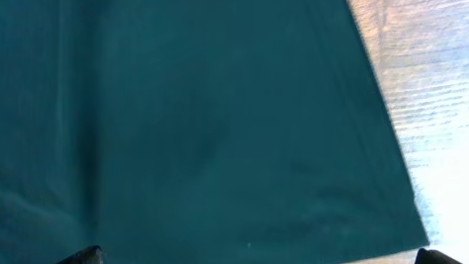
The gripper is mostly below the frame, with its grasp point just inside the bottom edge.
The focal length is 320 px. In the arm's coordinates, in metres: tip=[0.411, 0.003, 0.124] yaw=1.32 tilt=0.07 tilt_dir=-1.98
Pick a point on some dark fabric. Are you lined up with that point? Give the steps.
Dark fabric: pixel (174, 137)
Going straight down, the gripper lands at: (281, 116)
Error right in the image ~ -0.077 m
Error up in the image ~ -0.020 m
Image right, in the arm's axes = (cos(yaw), sin(yaw)) = (cos(1.32), sin(1.32)) = (0.248, 0.969)
Image up, in the arm's axes = (-sin(yaw), cos(yaw)) = (-0.969, 0.248)
Move = error right * image right + error up * image up = -0.077 * (0.248, 0.969) + (-0.020) * (-0.969, 0.248) = (0.000, -0.080) m
New position = tip + move = (0.411, 0.003) + (0.000, -0.080) = (0.411, -0.077) m
Distance to move = sqrt(0.000**2 + (-0.080)**2) = 0.080 m
Lined up (within 0.02 m)? 0.080 >= 0.02, so no
